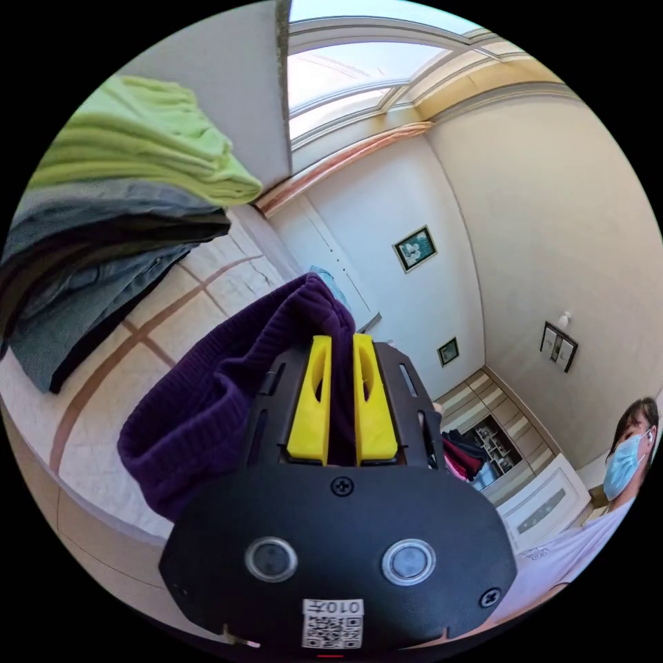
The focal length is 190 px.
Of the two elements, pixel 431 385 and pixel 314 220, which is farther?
pixel 431 385

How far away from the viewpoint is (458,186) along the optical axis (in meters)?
2.15

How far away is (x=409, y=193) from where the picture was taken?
2.30 m

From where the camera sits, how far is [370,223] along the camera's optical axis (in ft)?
8.19

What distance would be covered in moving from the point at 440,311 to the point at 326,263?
2381mm

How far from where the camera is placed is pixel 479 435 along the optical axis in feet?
12.55

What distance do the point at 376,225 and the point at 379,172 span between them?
818 mm

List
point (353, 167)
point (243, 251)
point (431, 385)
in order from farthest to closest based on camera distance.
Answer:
point (431, 385) → point (353, 167) → point (243, 251)

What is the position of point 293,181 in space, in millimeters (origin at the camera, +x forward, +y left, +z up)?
(1747, 450, 1777)

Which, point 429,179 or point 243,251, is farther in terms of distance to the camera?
point 429,179

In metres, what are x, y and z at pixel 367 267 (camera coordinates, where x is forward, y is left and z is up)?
(2.831, -0.522, 1.081)

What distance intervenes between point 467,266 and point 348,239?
2.40 m

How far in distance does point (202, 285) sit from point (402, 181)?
3.11 metres

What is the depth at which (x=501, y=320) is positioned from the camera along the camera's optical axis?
10.485ft

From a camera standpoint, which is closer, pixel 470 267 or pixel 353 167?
pixel 353 167

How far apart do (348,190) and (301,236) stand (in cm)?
92.9

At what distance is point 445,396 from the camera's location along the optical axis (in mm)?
4853

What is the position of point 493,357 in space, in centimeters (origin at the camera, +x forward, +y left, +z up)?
(404.8, -419.0, -49.7)

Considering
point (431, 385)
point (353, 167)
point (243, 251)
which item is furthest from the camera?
point (431, 385)

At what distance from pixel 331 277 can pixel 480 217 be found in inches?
106.09

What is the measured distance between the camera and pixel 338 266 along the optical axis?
271.5cm

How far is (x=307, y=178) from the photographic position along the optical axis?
1754mm

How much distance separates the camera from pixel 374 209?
94.28 inches
